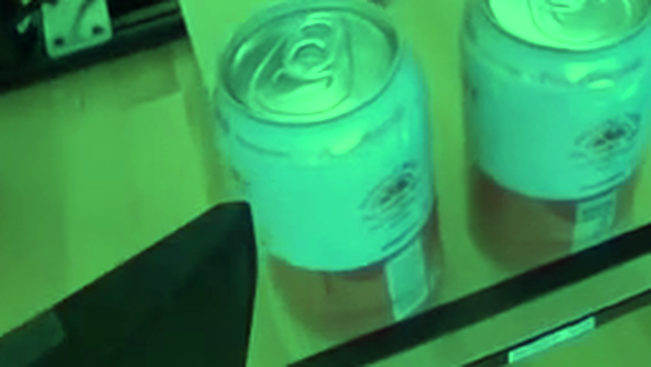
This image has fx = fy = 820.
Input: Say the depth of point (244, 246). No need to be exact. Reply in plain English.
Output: Somewhere near 100 millimetres.
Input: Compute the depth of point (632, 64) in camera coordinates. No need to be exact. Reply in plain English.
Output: 233 millimetres or so.
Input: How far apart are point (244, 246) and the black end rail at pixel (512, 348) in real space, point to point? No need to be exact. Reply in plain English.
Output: Around 227 millimetres.
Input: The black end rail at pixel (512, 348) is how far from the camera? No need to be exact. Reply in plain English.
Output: Approximately 305 millimetres.
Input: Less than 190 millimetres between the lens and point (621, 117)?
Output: no
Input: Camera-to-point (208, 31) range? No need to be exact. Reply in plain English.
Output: About 442 millimetres.
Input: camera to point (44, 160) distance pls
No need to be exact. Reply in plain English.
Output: Point (44, 160) sits about 609 millimetres away.
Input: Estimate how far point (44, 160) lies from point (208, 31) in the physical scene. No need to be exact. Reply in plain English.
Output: The distance is about 225 millimetres.
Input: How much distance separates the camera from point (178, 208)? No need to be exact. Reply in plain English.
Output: It's 561 millimetres away.
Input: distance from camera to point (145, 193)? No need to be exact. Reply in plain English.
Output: Estimated at 574 millimetres.
